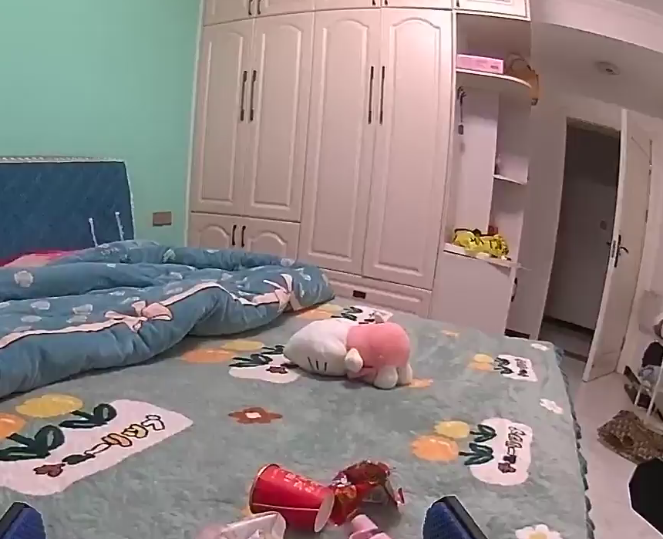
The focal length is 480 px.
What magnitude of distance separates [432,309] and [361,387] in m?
1.626

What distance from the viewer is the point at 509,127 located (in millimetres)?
2757

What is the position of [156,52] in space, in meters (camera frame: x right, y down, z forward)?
(-0.979, -1.405, 2.599)

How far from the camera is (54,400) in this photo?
0.698m

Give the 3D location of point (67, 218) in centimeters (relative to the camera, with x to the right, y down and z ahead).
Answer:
(-126.7, -30.6, 208.6)

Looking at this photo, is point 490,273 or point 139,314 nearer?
point 139,314

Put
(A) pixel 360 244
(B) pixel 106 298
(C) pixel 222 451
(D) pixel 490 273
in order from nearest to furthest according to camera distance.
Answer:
1. (C) pixel 222 451
2. (B) pixel 106 298
3. (D) pixel 490 273
4. (A) pixel 360 244

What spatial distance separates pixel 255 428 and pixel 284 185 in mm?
2209

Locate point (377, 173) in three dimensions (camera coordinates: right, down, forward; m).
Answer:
(0.262, -0.530, 2.590)

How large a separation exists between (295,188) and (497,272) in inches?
48.14

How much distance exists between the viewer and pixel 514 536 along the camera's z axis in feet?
1.629

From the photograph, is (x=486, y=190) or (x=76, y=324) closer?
(x=76, y=324)

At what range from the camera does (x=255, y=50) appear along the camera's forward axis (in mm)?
2776

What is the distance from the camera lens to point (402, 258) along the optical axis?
8.431 feet

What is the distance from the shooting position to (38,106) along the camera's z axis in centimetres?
193.0

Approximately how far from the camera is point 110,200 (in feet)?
7.700

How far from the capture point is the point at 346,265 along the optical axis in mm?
2693

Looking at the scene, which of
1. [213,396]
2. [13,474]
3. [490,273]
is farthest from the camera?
[490,273]

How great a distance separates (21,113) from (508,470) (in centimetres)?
234.4

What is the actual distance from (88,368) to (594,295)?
524.3 centimetres

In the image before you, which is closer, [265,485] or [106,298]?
[265,485]

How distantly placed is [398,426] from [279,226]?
2155 mm

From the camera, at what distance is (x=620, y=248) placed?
3.038 m
